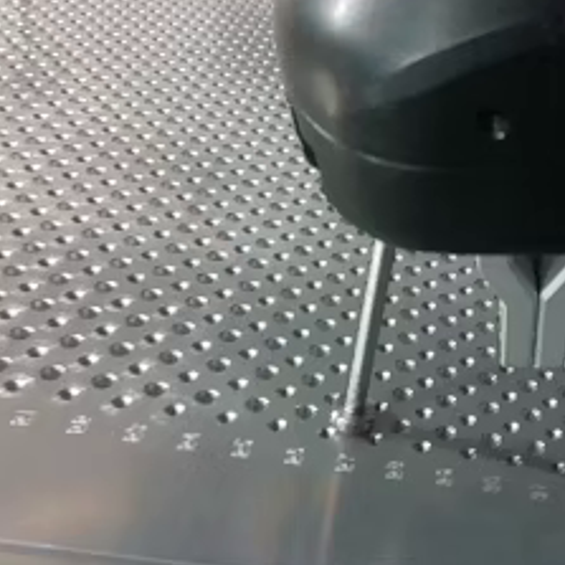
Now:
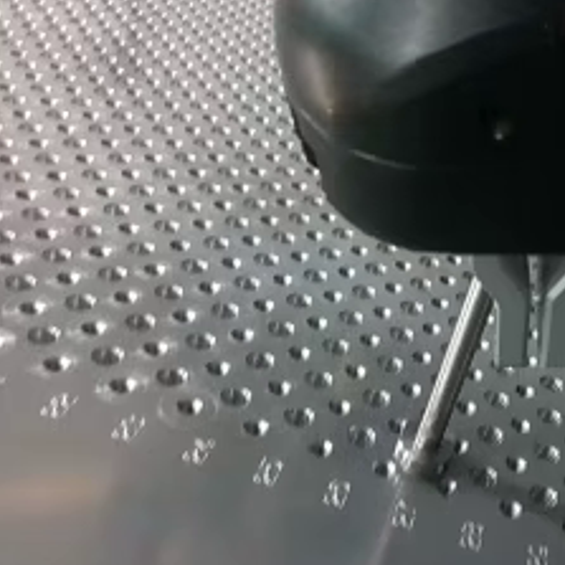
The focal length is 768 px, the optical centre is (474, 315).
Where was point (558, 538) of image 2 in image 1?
[458, 461]
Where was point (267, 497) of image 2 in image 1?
[244, 467]
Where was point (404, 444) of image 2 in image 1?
[337, 412]
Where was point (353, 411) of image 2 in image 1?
[296, 393]
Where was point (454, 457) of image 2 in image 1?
[377, 415]
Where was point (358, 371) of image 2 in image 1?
[296, 360]
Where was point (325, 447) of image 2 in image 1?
[279, 423]
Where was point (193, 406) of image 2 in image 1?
[173, 408]
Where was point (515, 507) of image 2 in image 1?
[425, 445]
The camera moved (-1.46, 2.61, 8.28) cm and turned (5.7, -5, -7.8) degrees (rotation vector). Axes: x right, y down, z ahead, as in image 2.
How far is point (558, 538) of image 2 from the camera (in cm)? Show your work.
Match in image 1: (458, 461)
Lens distortion: small
Corrected for the turn = (458, 461) rotated by (-5.7, 5, 7.8) degrees = (500, 543)
Disparity in x = 500 - 558 = -58 px
Pixels from centre = 500 - 474 = 26 px
Depth = (focal length × move right - pixels from centre × move ahead) / disparity = (768 × (-1.46) - 26 × 8.28) / (-58) = (-1121.28 - 215.28) / (-58) = -1336.56 / (-58) = 23.0 cm
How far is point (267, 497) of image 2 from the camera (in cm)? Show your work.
Match in image 1: (244, 467)
Lens distortion: small
Corrected for the turn = (244, 467) rotated by (-5.7, 5, 7.8) degrees = (287, 515)
Disparity in x = 287 - 267 = 20 px
Pixels from centre = 287 - 474 = -187 px
Depth = (focal length × move right - pixels from centre × move ahead) / disparity = (768 × (-1.46) - (-187) × 8.28) / 20 = (-1121.28 - (-1548.36)) / 20 = 427.08 / 20 = 21.4 cm
